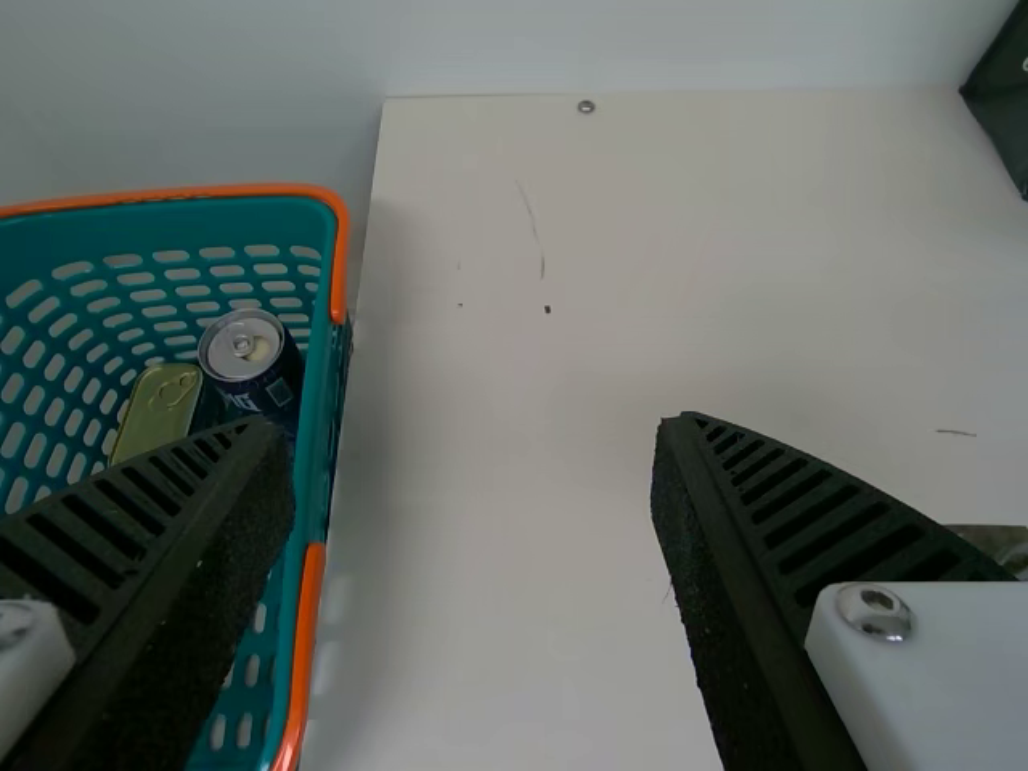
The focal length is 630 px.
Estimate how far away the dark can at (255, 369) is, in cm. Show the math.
Real size: about 5.3 cm
Edge pixels: (222, 394), (294, 342)
Size in the image = sqrt((294 - 222)^2 + (394 - 342)^2) = 89 px
Depth = focal length * real size / size in the image = 630 * 5.3 / 89 = 37.5 cm
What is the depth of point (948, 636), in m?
0.063
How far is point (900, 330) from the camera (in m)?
0.406
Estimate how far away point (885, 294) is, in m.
0.421
